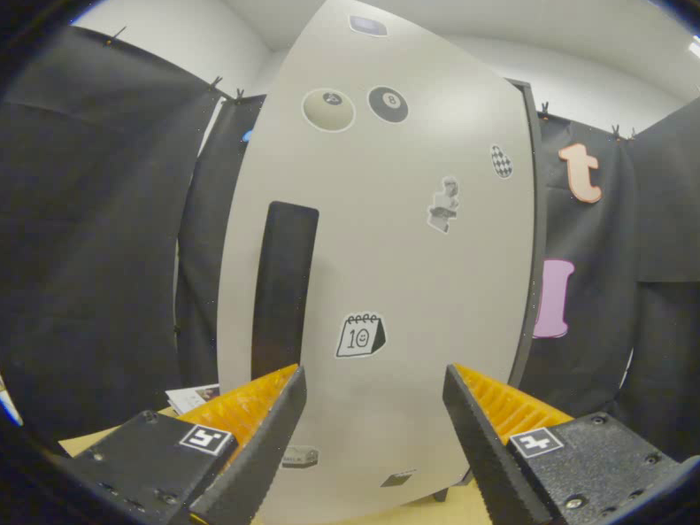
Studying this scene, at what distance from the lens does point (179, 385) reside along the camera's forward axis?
92.5 cm

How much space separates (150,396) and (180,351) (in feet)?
0.867

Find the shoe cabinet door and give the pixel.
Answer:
[409, 289]

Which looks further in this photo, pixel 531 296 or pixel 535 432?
pixel 531 296

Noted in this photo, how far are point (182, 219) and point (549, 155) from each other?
1.439 m

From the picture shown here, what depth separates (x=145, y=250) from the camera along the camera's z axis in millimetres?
849

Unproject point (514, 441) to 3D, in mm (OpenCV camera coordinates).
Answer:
(53, 68, 66)

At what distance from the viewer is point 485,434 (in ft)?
0.263

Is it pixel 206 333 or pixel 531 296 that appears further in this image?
pixel 206 333

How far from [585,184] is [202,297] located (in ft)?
4.970

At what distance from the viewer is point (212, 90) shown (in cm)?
98.0

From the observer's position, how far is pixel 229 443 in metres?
0.071

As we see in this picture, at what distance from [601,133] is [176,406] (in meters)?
1.821

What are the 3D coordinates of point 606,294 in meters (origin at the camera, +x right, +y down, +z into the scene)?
(0.931, 0.132, 0.745)

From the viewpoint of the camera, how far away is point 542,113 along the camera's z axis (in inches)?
33.52

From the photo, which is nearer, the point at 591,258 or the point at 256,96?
the point at 591,258

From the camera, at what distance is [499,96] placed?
320 mm

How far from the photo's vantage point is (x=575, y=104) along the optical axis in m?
0.847
